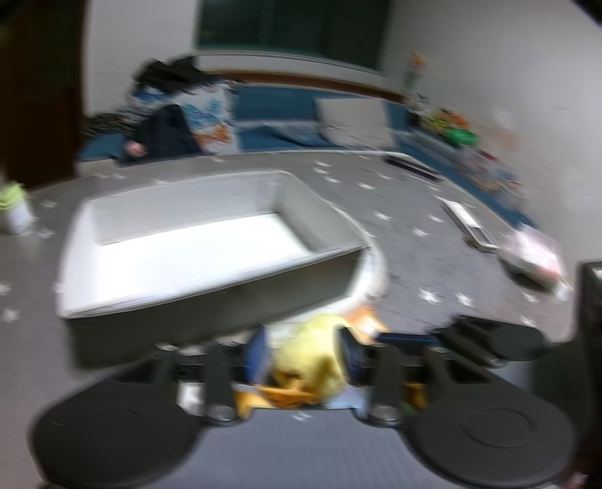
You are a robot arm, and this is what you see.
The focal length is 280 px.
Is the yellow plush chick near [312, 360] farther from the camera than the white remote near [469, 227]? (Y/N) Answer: N
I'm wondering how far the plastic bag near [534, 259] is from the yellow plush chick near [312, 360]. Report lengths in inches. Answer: 17.1 inches
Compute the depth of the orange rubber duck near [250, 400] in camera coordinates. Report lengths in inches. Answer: 6.7 inches
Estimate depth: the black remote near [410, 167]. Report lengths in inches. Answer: 27.4 inches
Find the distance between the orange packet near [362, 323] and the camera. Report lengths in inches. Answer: 10.0 inches
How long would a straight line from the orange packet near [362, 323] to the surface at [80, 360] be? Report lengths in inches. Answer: 10.9 inches
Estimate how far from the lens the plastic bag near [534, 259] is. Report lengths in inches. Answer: 14.1 inches
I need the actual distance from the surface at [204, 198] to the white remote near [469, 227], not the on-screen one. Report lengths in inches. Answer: 18.4 inches
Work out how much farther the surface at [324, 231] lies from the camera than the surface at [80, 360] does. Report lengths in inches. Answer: 5.7 inches
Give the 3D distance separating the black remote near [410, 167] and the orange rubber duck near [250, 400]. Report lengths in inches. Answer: 28.2 inches
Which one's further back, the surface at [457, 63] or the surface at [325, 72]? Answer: the surface at [325, 72]
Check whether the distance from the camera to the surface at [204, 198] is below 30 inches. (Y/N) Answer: Y
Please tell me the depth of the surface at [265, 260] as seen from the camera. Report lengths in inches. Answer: 13.2 inches
